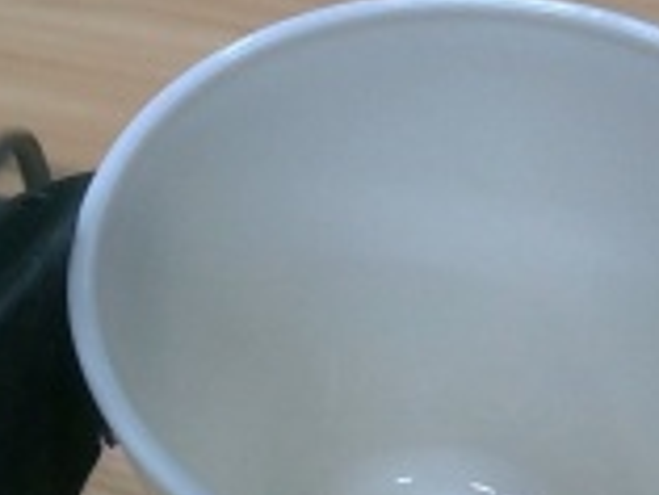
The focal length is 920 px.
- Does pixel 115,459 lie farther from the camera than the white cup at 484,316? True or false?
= True
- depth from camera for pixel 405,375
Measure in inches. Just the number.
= 5.7
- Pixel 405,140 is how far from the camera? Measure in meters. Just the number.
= 0.115
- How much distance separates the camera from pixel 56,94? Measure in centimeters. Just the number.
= 28.8
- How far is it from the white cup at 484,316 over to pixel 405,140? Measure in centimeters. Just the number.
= 3.4
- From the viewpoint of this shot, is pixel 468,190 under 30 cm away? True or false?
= True
